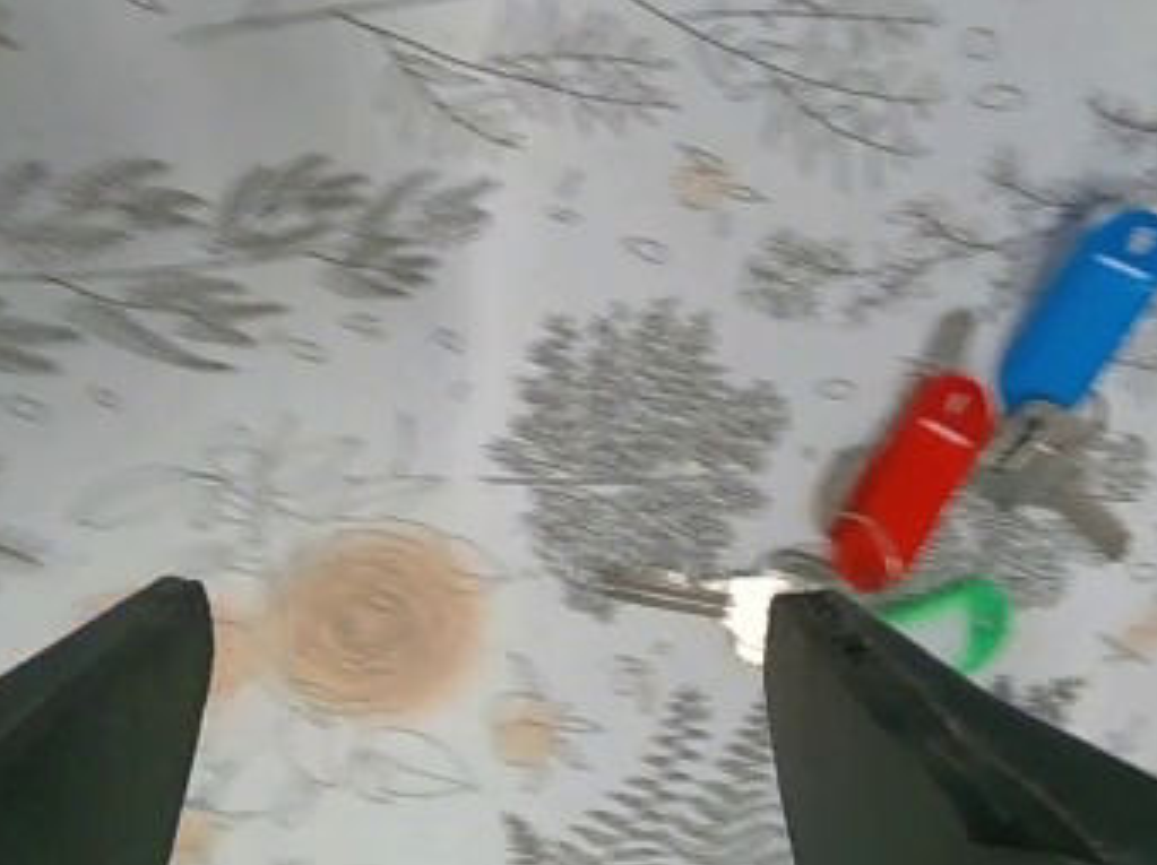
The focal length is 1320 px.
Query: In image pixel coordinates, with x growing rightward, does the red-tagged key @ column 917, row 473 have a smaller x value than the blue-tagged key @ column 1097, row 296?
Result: yes
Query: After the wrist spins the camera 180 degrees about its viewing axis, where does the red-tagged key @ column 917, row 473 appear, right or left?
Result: left
